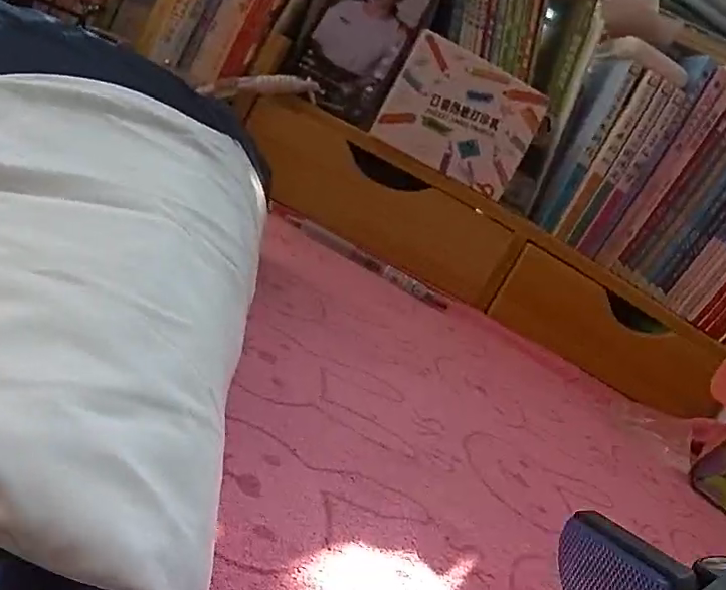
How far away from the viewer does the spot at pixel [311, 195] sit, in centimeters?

58.8 centimeters.

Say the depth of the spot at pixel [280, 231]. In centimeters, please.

53.4 centimeters.

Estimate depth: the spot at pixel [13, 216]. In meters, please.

0.174 meters.

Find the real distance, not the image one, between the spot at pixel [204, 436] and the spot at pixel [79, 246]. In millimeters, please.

61 millimeters.

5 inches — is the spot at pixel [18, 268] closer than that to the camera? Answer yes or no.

No.

